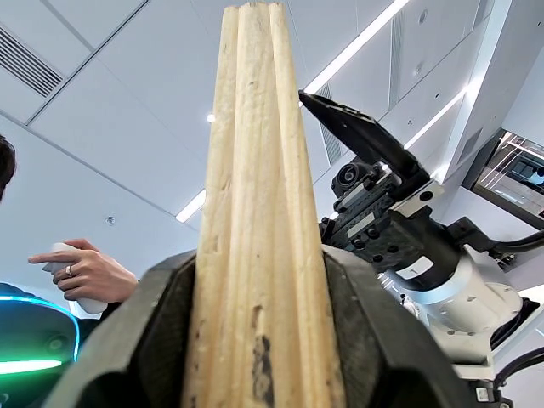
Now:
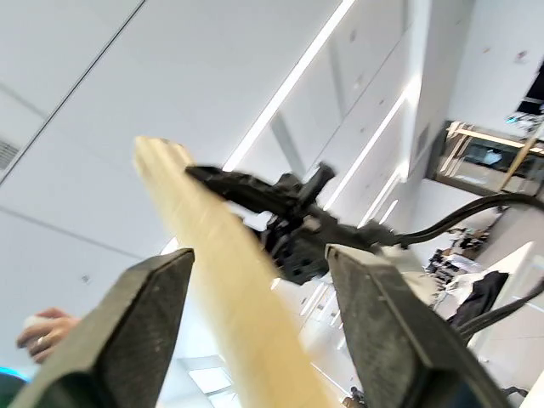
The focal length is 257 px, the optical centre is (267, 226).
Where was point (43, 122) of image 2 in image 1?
[90, 54]
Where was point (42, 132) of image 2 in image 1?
[88, 64]
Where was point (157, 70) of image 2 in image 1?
[212, 17]
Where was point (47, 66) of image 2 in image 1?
out of view
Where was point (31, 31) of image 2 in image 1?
out of view
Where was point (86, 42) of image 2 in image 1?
out of view
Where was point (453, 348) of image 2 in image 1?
on the gripper
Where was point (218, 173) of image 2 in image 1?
moved
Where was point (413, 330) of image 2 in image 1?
on the gripper
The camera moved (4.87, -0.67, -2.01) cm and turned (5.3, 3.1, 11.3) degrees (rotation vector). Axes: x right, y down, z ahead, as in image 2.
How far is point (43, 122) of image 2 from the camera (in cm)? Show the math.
Match in image 1: (90, 54)
Lens distortion: small
Without the rotation = (90, 54) rotated by (-5.3, -3.1, -11.3) degrees = (50, 118)
Shift in x = 50 - 43 = 7 px, too small to triangulate
Depth by eye ≈ 116.9 cm
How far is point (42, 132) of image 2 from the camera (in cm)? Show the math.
Match in image 1: (88, 64)
Lens distortion: small
Without the rotation = (88, 64) rotated by (-5.3, -3.1, -11.3) degrees = (49, 128)
Shift in x = 49 - 42 = 7 px, too small to triangulate
Depth by eye ≈ 119.2 cm
